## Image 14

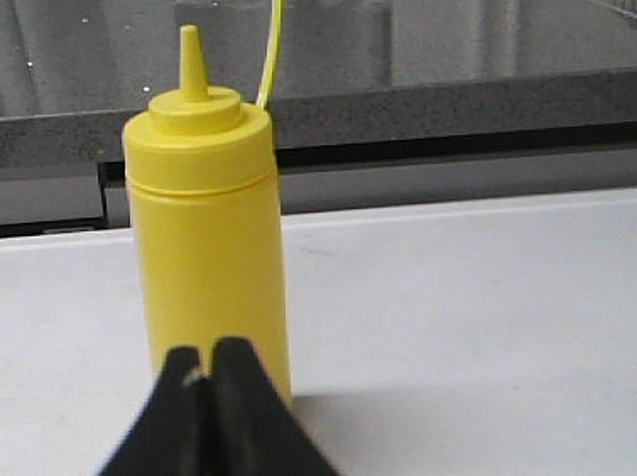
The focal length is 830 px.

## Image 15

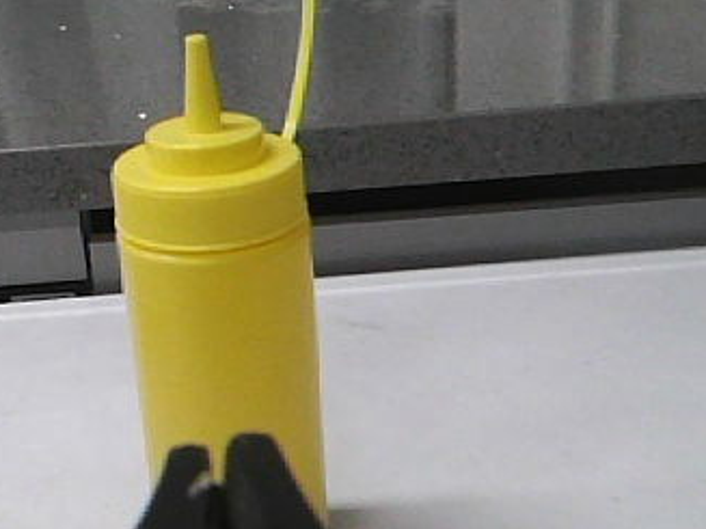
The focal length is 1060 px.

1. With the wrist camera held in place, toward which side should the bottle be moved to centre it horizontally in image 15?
right
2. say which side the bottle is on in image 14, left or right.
left
